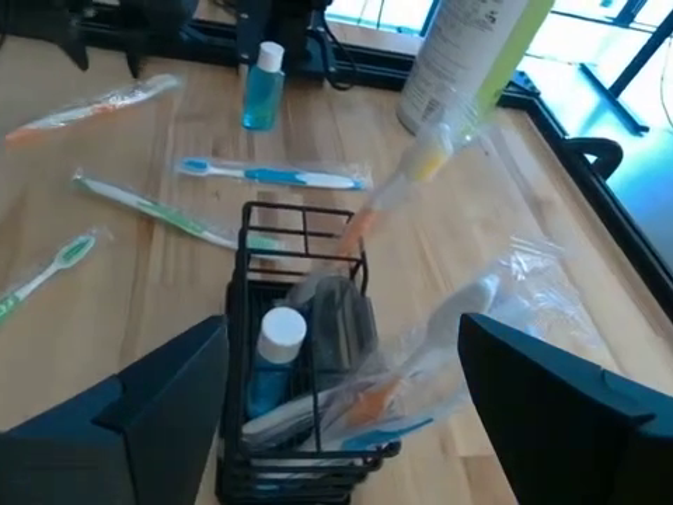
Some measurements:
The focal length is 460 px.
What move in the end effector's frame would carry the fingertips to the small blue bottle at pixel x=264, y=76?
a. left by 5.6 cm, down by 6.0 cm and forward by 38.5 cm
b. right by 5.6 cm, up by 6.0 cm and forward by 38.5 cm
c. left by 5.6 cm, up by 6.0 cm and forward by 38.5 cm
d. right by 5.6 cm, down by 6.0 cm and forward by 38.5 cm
c. left by 5.6 cm, up by 6.0 cm and forward by 38.5 cm
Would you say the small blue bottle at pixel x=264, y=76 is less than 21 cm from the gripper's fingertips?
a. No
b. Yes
a. No
